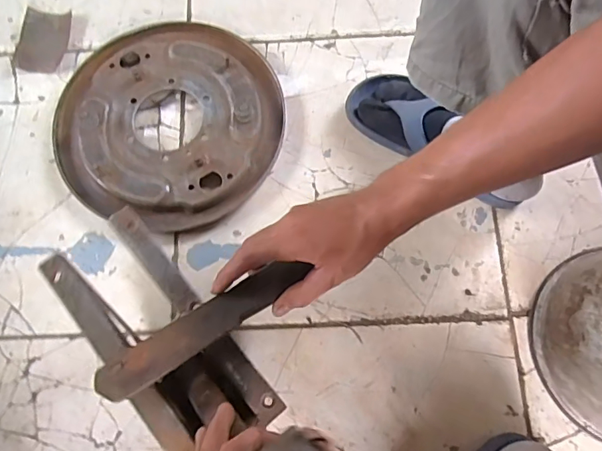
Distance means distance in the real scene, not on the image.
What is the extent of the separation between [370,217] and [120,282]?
353 mm

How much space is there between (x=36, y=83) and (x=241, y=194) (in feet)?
1.107

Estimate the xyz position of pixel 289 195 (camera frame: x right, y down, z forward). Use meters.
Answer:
(-0.015, -0.039, 0.610)

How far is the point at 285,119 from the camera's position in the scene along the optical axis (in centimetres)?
63.2

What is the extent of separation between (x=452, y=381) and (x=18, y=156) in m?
0.617

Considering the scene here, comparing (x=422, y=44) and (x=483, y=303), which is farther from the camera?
(x=483, y=303)

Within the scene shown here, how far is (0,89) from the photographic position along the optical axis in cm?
65.4

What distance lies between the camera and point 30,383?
55.1cm

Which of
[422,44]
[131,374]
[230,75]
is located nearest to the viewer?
[131,374]

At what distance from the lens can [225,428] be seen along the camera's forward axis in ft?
1.126

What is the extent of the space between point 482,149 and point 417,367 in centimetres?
31.7

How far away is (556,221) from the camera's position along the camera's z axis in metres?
0.597

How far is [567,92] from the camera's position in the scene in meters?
0.272

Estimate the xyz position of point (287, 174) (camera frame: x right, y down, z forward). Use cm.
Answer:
(-1.7, -6.8, 62.0)

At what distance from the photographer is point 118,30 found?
2.242ft

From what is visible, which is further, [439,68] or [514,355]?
[514,355]

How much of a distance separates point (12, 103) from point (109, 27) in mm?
172

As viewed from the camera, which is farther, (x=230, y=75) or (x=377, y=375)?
(x=230, y=75)

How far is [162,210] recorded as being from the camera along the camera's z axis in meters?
0.593

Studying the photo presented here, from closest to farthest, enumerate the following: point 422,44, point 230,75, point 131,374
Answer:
1. point 131,374
2. point 422,44
3. point 230,75

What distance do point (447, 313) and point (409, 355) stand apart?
0.226ft

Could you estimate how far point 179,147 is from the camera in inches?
24.13

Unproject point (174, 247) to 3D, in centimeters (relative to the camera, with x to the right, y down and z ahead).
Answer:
(-15.8, 2.8, 59.0)
